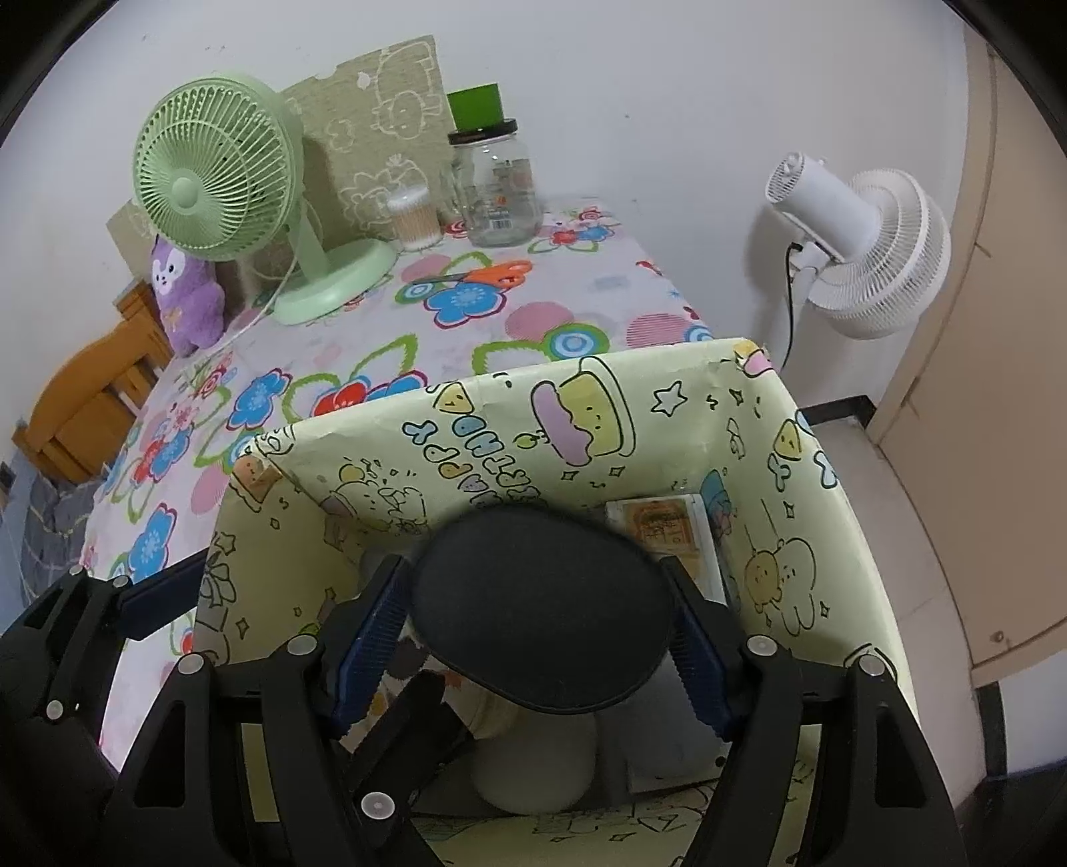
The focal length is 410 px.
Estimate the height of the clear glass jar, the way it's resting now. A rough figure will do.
13 centimeters

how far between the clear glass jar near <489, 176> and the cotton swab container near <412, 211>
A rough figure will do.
12 centimeters

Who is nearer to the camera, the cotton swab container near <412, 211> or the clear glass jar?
the clear glass jar

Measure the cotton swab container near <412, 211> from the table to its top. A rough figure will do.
7 centimeters

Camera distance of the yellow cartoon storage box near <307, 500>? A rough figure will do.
15 centimeters

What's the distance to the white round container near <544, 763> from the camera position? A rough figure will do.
12 centimeters

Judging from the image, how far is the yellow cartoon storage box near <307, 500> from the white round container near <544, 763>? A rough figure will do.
14 centimeters

